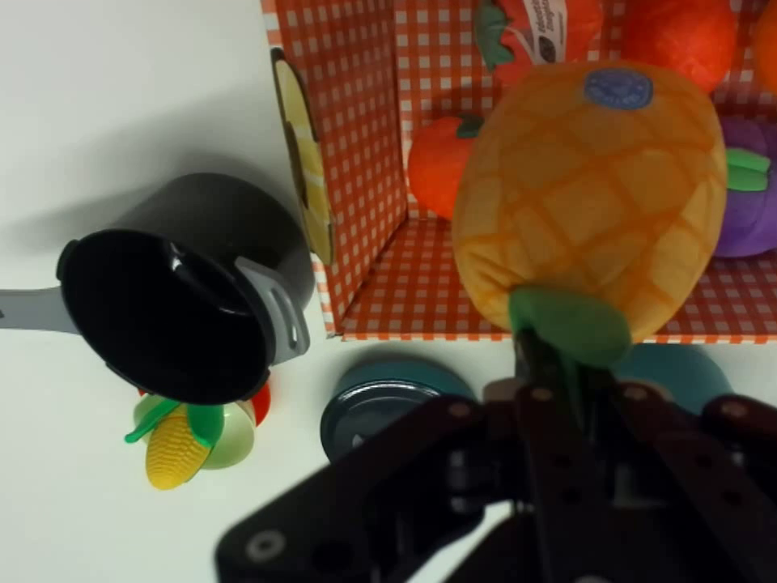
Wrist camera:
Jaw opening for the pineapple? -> About 0.073 m
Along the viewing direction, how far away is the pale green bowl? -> About 0.406 m
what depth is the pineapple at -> About 0.151 m
